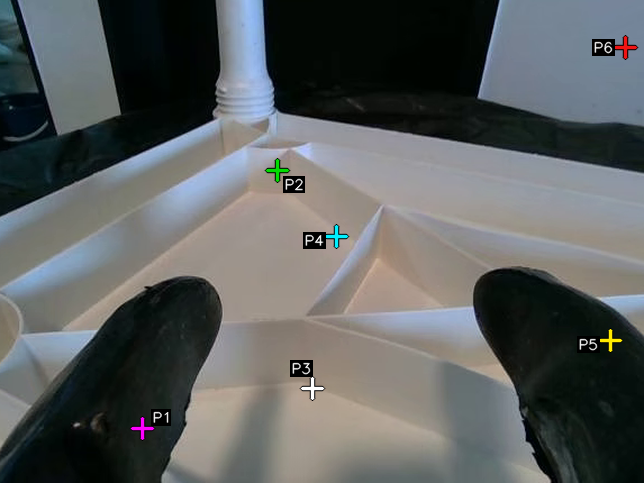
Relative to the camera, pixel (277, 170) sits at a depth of 305 mm.
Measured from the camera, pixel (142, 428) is 67 mm away.
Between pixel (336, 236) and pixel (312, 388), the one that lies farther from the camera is pixel (336, 236).
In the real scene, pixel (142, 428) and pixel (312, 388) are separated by 112 mm, point to point.
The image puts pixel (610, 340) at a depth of 68 mm.
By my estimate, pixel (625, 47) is 498 mm from the camera.
